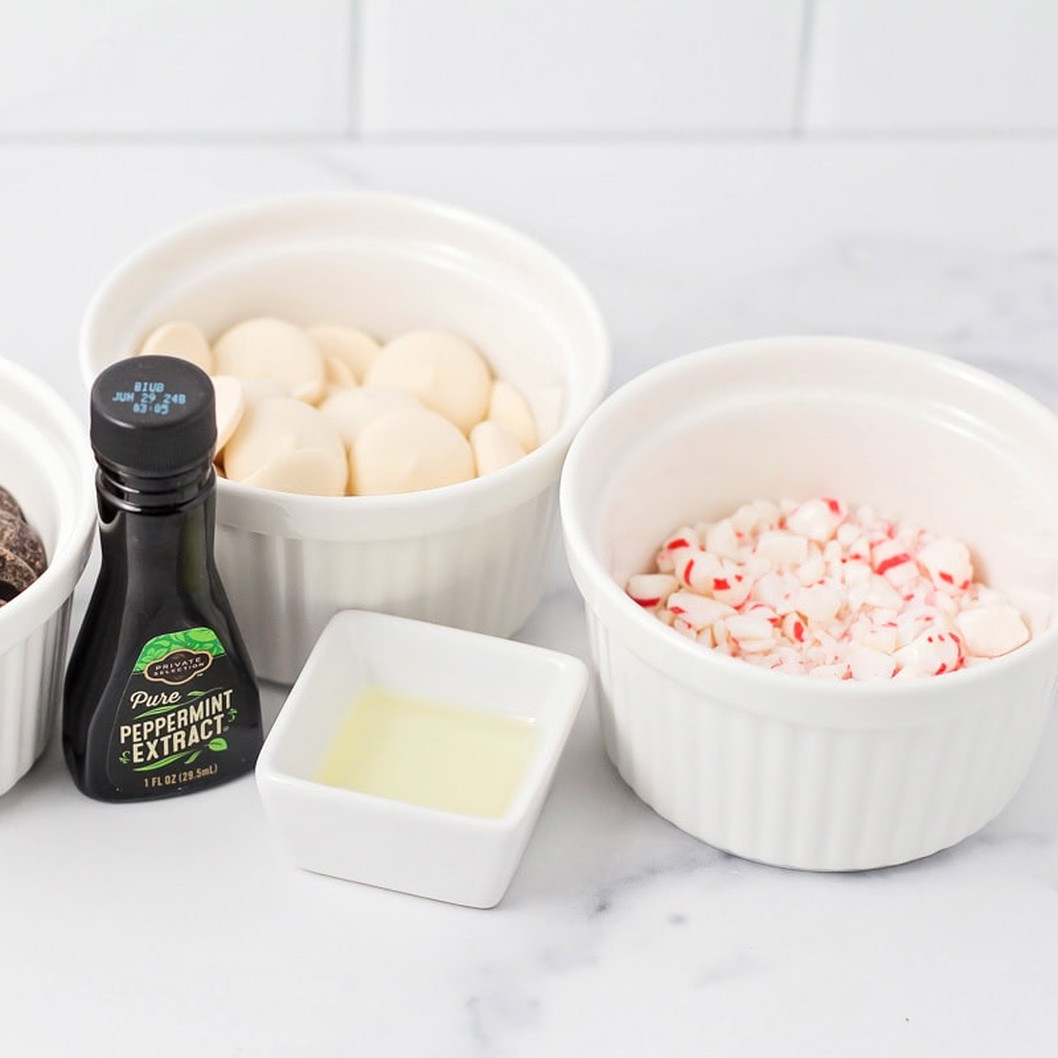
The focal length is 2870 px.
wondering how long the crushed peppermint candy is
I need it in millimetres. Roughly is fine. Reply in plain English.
Along its longest axis, the crushed peppermint candy measures 78mm.
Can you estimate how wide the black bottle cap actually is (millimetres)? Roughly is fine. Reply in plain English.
For the black bottle cap, the width is 22mm.
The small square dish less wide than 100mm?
yep
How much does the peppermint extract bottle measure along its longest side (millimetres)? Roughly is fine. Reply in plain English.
The length of the peppermint extract bottle is about 82mm.
